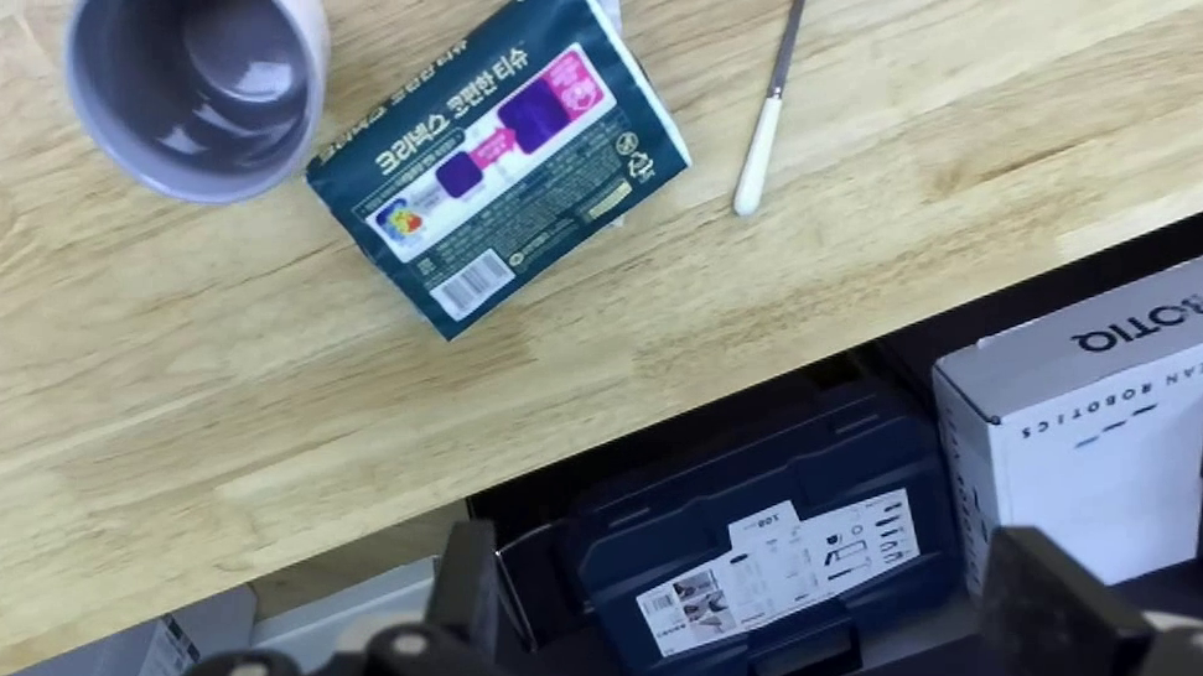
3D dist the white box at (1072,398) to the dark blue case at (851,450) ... 19.1 centimetres
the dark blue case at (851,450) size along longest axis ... 37.7 centimetres
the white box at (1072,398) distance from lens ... 77.2 centimetres
